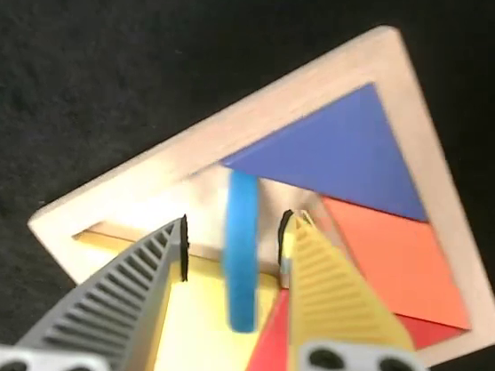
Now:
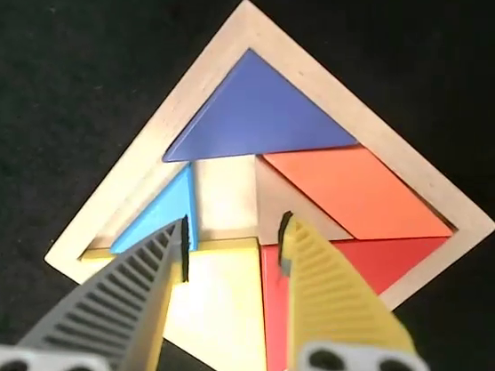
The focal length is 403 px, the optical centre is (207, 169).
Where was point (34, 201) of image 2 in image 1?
[37, 151]
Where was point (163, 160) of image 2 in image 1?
[217, 163]
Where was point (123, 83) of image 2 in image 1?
[207, 58]
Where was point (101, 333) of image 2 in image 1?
on the gripper
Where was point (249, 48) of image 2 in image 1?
[372, 82]
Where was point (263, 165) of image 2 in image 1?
[320, 208]
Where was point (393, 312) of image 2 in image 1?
out of view
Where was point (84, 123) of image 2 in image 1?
[140, 85]
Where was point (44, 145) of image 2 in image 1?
[80, 92]
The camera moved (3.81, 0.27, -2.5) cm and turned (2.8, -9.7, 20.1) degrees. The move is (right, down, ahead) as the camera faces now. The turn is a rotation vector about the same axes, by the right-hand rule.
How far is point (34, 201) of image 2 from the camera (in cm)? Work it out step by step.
In image 1: (37, 151)
Lens distortion: small
Without the rotation = (37, 151) rotated by (-2.8, 9.7, -20.1) degrees = (118, 216)
Disparity in x = 118 - 34 = 84 px
Pixels from centre = 118 - 207 = -89 px
Depth = (focal length * move right - pixels from centre * move ahead) / disparity = (403 * 3.81 - (-89) * (-2.5)) / 84 = (1535.43 - 222.5) / 84 = 1312.93 / 84 = 15.6 cm
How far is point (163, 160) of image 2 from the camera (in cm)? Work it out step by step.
In image 1: (217, 163)
Lens distortion: small
Without the rotation = (217, 163) rotated by (-2.8, 9.7, -20.1) degrees = (286, 167)
Disparity in x = 286 - 163 = 123 px
Pixels from centre = 286 - 207 = 79 px
Depth = (focal length * move right - pixels from centre * move ahead) / disparity = (403 * 3.81 - 79 * (-2.5)) / 123 = (1535.43 - (-197.5)) / 123 = 1732.93 / 123 = 14.1 cm
